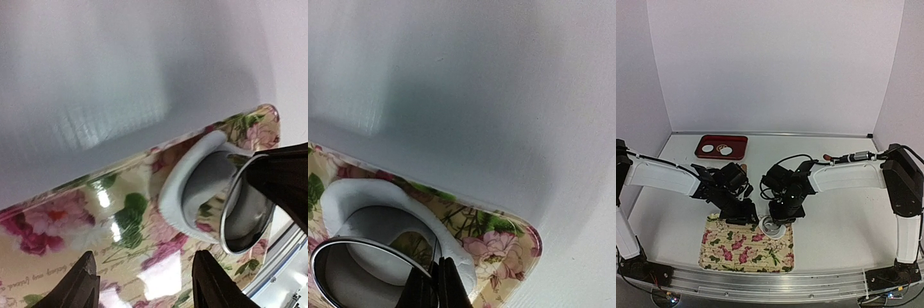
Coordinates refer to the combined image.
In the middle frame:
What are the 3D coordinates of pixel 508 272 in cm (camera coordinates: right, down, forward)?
(2.6, 6.2, 10.4)

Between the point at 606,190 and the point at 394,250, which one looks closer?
the point at 394,250

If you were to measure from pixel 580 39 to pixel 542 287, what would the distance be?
5.43 inches

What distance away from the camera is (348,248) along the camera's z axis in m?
0.093

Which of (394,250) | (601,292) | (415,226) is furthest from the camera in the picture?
(601,292)

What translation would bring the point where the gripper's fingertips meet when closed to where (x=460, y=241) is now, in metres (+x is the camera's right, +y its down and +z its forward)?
(0.008, -0.007, 0.014)

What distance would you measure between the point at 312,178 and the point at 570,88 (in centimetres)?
13.7

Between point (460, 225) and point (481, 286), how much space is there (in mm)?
49

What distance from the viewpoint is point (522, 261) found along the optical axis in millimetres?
97

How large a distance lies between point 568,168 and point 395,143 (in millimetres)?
80

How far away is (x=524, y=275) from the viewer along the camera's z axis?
0.308 feet

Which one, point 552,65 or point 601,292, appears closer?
point 552,65

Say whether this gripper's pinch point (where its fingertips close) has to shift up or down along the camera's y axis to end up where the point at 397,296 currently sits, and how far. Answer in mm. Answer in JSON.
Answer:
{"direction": "down", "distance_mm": 23}

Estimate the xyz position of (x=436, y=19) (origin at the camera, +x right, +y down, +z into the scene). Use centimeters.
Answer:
(-0.9, -5.4, 7.8)

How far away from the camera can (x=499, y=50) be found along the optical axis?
0.265ft

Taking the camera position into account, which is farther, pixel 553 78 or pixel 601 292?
pixel 601 292

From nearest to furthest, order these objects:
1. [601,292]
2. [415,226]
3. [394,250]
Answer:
[394,250] < [415,226] < [601,292]

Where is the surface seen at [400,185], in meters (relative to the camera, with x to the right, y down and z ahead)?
(-0.028, 0.015, 0.099)

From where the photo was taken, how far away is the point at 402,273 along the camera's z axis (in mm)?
97

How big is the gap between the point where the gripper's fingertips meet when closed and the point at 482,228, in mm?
26

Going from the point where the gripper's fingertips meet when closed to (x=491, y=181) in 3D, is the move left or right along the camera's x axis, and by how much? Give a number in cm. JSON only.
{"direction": "right", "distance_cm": 2.1}

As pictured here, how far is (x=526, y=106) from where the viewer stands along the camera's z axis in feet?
0.285

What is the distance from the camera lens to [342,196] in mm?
95

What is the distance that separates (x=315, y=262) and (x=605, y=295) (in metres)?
0.189

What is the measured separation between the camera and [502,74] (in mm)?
84

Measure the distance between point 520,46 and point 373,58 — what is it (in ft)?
0.205

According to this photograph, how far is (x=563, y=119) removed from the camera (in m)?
0.087
